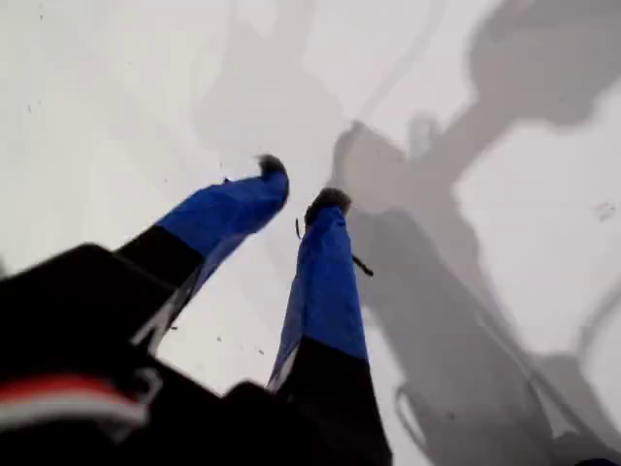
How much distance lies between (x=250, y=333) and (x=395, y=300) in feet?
0.342

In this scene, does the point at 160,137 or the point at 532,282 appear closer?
the point at 532,282

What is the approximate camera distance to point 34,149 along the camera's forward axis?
1.384 ft

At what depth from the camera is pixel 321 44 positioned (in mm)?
236

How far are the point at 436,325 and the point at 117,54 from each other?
0.278 meters

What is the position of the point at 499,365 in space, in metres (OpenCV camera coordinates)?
(0.080, 0.055, 0.200)

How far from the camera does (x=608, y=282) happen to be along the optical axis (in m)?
0.172

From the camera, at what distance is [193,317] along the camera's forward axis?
1.050 ft

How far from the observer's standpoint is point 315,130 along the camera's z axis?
24.6 cm

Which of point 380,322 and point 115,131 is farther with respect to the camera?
point 115,131

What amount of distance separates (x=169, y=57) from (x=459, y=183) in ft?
0.658

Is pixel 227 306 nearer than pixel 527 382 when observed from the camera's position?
No

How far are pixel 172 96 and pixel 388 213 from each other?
0.166 meters

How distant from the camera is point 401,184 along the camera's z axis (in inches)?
8.56

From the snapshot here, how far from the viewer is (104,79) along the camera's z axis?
1.138 feet

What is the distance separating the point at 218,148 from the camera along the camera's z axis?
0.287m

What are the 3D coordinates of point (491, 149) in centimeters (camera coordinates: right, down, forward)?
(7.4, -3.4, 19.1)

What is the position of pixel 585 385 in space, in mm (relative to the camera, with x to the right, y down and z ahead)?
(105, 58, 181)

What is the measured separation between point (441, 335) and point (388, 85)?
115 millimetres

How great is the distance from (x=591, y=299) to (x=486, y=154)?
6.7cm

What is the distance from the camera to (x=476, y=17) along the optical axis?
192 millimetres
